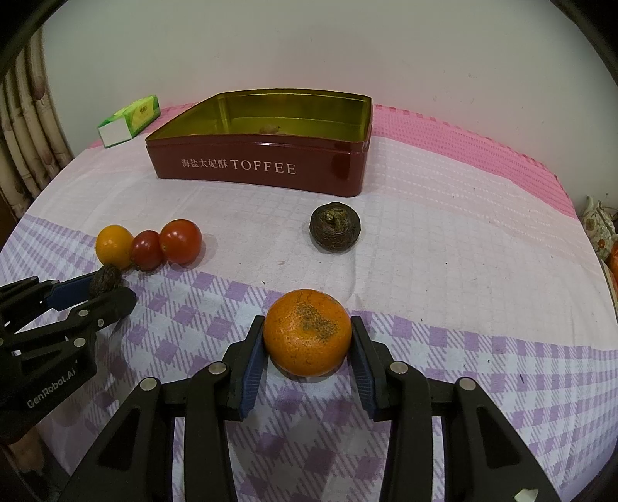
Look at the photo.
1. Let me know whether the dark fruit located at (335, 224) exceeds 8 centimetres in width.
no
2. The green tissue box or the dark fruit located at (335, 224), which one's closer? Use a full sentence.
The dark fruit located at (335, 224) and the green tissue box differ in depth, and the closer of them is the dark fruit.
